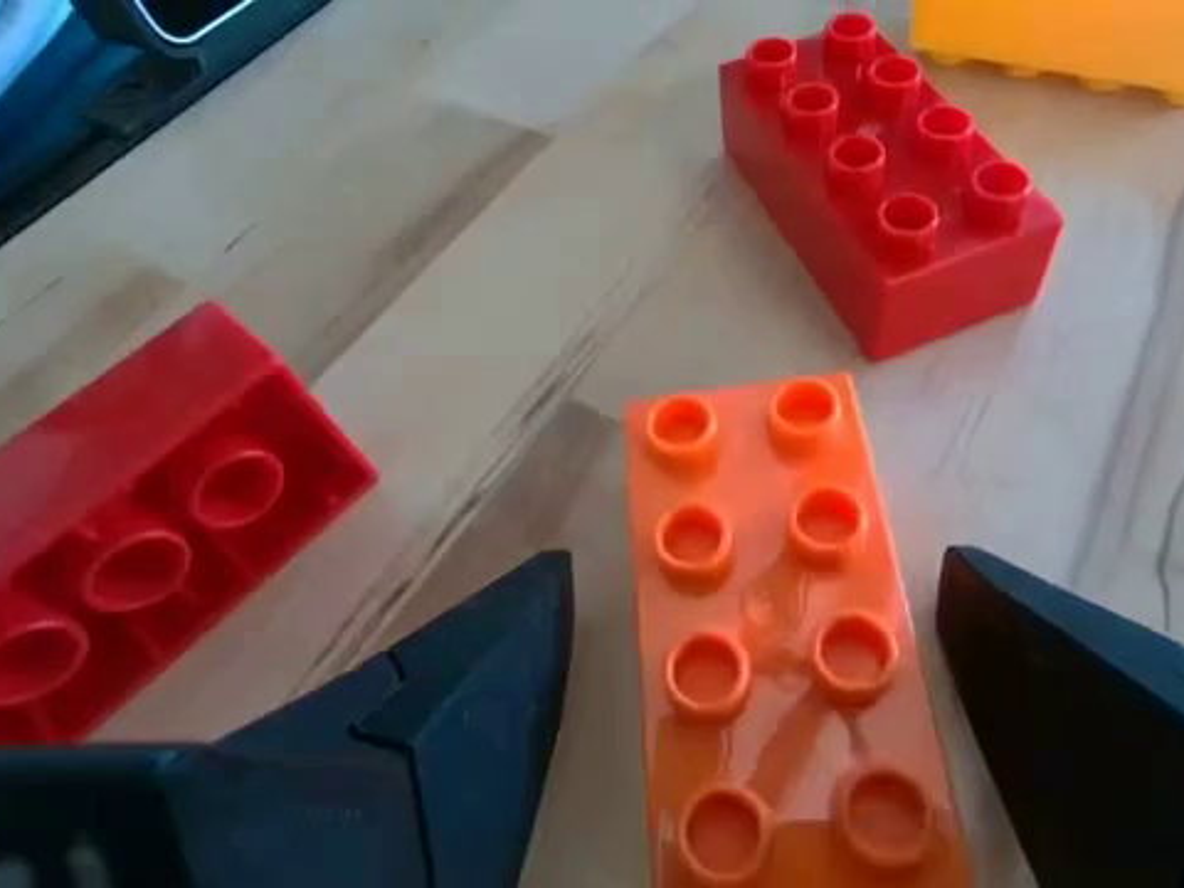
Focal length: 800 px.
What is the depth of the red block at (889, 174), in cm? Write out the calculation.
Physical size ≈ 3.5 cm
Opposite edges: (790, 242), (971, 118)
Apparent size = sqrt((971 - 790)^2 + (242 - 118)^2) = 219 px
Distance = focal length * physical size / apparent size = 800 * 3.5 / 219 = 12.8 cm
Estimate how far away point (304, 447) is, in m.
0.113
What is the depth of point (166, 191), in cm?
17.0
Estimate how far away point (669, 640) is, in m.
0.092
